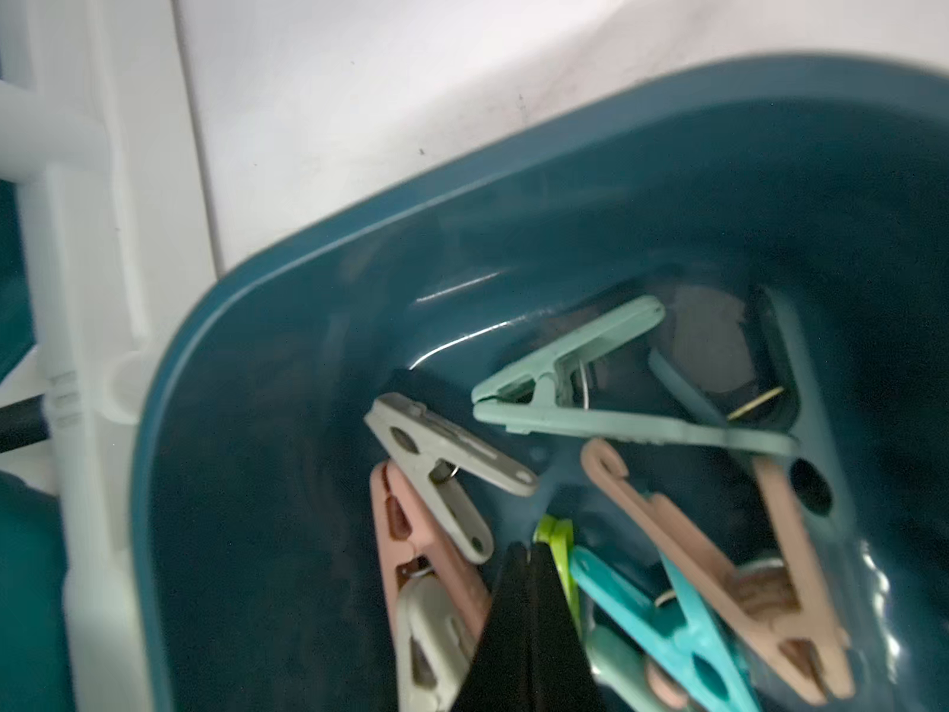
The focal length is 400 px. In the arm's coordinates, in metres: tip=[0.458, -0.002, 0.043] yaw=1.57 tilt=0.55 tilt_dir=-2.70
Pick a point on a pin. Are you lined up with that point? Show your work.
Pin: pixel (411, 537)
Where the gripper would land: (547, 531)
Offset right in the picture ≈ -0.040 m
Offset up in the picture ≈ -0.003 m
Picture right, in the arm's axes = (cos(yaw), sin(yaw)) = (cos(1.57), sin(1.57)) = (0.001, 1.000)
Picture up, in the arm's axes = (-sin(yaw), cos(yaw)) = (-1.000, 0.001)
Move = offset right · picture right + offset up · picture up = -0.040 · (0.001, 1.000) + (-0.003) · (-1.000, 0.001) = (0.003, -0.040) m
Goal = tip + move = (0.458, -0.002) + (0.003, -0.040) = (0.461, -0.042) m
Distance to move = √(0.003² + (-0.040)²) = 0.040 m
Lined up (within 0.02 m)? 0.040 ≥ 0.02, so no
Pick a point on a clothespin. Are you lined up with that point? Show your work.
Clothespin: pixel (430, 446)
Where the gripper would land: (547, 531)
Offset right in the picture ≈ -0.034 m
Offset up in the picture ≈ 0.023 m
Picture right, in the arm's axes = (cos(yaw), sin(yaw)) = (cos(1.57), sin(1.57)) = (0.001, 1.000)
Picture up, in the arm's axes = (-sin(yaw), cos(yaw)) = (-1.000, 0.001)
Move = offset right · picture right + offset up · picture up = -0.034 · (0.001, 1.000) + 0.023 · (-1.000, 0.001) = (-0.023, -0.034) m
Goal = tip + move = (0.458, -0.002) + (-0.023, -0.034) = (0.435, -0.036) m
Distance to move = √((-0.023)² + (-0.034)²) = 0.041 m
Lined up (within 0.02 m)? 0.041 ≥ 0.02, so no
